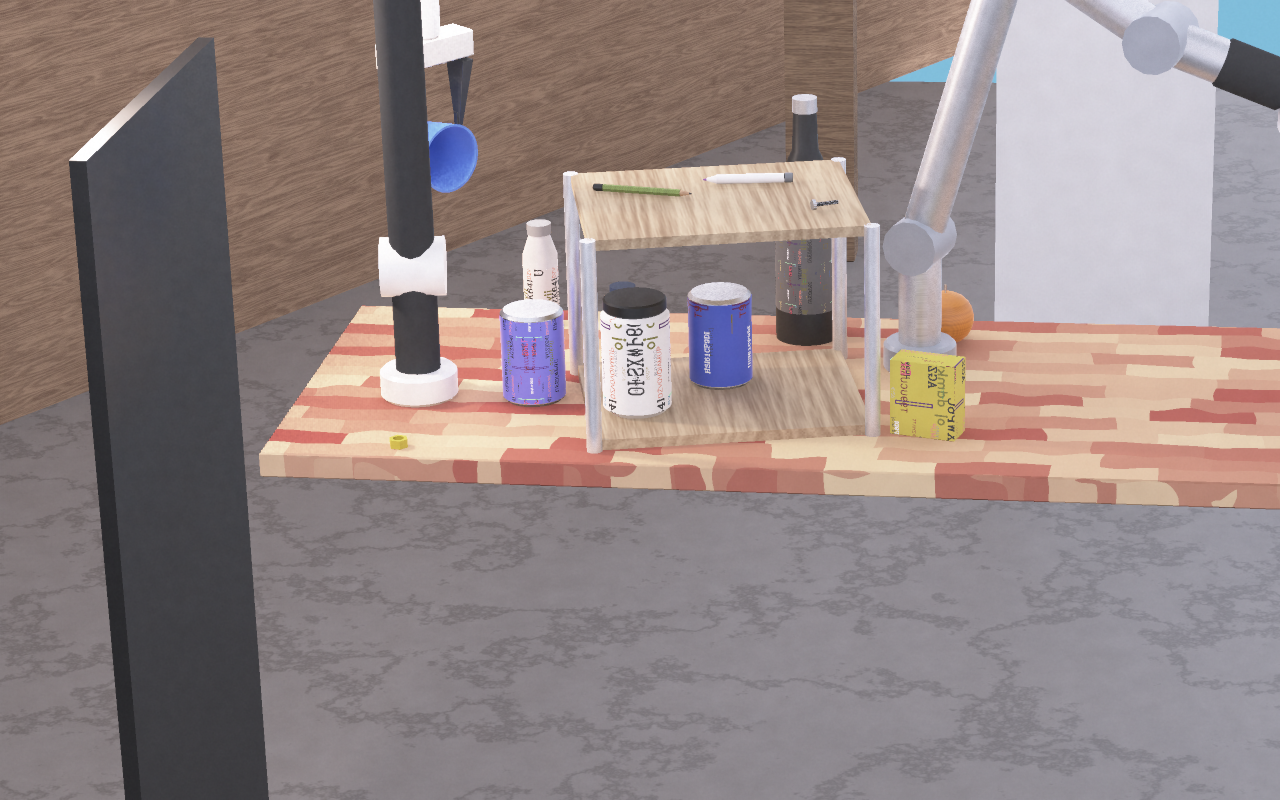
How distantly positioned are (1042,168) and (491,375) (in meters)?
2.159

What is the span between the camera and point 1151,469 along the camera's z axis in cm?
384.8

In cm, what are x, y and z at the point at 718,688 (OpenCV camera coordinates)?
(12.1, 44.5, 541.2)

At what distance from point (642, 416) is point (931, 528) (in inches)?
80.93

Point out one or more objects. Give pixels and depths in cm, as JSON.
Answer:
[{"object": "pencil", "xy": [639, 190], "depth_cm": 401.3}, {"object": "marker", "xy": [750, 178], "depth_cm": 403.8}]

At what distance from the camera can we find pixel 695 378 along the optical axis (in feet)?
13.423

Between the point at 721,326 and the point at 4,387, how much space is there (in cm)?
282.2

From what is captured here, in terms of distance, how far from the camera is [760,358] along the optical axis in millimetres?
4181

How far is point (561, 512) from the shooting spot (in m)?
6.097

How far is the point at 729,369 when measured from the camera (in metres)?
4.072

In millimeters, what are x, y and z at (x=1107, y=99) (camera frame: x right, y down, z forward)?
(807, -519, 6062)

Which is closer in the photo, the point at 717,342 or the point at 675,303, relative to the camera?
the point at 717,342

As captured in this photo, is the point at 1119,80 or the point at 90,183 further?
the point at 1119,80

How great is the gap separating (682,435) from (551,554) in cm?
199.5

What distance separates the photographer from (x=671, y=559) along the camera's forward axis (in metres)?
5.890

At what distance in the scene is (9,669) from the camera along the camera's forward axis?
555.0 centimetres

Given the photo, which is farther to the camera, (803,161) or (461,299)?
(461,299)

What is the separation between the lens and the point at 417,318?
407.1 centimetres
